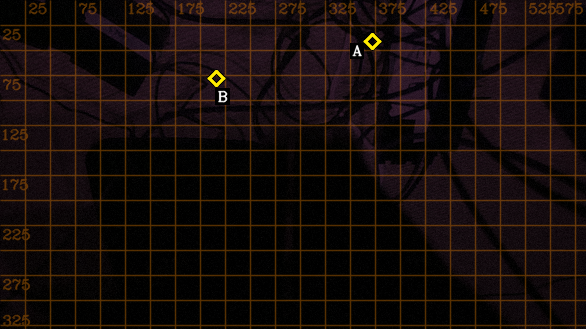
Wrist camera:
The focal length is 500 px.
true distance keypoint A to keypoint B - 0.210 metres
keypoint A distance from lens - 0.605 metres
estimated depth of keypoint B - 0.668 metres
